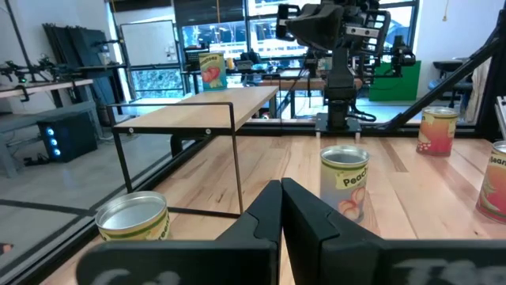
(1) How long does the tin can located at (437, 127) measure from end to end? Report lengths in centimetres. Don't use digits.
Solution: Eleven centimetres
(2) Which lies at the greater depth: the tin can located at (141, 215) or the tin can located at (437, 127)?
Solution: The tin can located at (437, 127)
